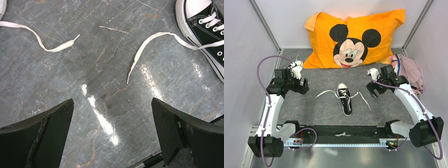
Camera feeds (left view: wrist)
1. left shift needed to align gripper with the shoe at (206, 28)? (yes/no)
No
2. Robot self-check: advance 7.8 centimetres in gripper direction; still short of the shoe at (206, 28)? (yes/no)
Yes
